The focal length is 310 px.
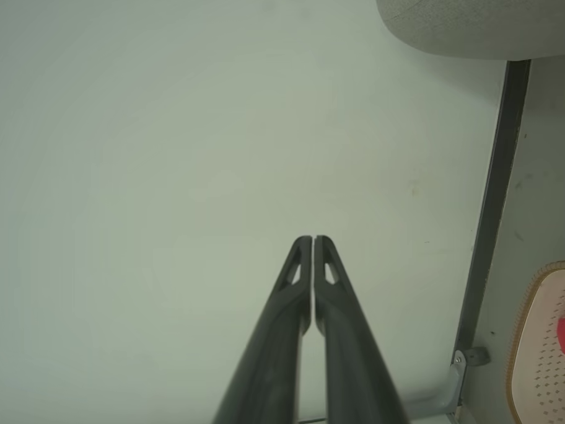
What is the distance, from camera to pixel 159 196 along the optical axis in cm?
61.2

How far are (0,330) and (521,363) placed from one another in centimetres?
103.8

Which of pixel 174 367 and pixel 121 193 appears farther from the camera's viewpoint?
pixel 174 367

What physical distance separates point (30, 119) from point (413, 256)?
76.2 cm

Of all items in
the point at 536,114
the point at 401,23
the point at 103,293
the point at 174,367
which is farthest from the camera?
the point at 174,367

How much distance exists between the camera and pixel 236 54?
52.7 centimetres

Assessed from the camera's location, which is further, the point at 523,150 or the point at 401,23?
the point at 523,150

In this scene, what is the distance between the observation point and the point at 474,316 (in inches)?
28.62

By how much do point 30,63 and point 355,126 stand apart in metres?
0.527

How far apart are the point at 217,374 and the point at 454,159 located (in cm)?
76.1

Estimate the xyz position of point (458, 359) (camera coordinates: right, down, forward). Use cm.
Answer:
(46.7, 39.4, 72.9)

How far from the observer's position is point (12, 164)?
0.580 metres

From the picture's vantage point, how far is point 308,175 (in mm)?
599

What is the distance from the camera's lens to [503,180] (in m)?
0.598

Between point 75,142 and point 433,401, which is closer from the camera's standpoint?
point 75,142

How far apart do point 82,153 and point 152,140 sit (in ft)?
0.398

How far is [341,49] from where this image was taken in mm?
521

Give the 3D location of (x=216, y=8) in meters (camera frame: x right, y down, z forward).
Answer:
(-0.099, -0.310, 0.504)

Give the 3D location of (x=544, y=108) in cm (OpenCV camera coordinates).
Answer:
(47.6, -19.3, 50.4)

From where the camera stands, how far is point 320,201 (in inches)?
24.35

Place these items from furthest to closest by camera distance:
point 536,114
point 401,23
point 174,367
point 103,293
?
point 174,367 > point 103,293 > point 536,114 > point 401,23

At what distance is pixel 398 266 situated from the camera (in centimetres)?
67.6

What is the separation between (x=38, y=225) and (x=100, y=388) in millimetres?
443
